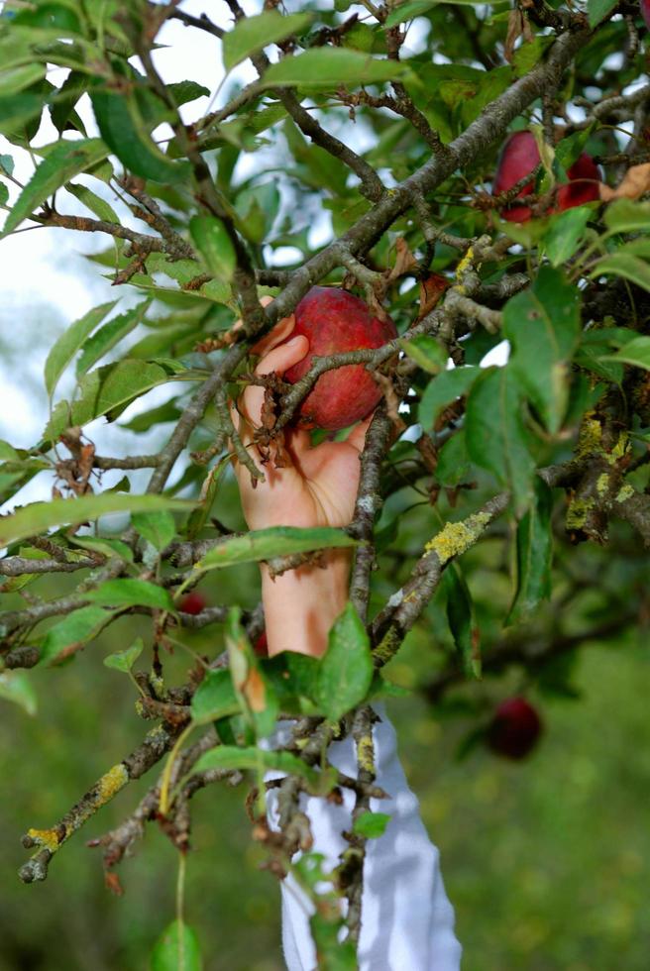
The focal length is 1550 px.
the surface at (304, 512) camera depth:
88.4 centimeters
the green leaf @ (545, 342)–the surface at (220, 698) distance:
19.4 centimeters
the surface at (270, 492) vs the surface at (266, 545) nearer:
The surface at (266, 545)
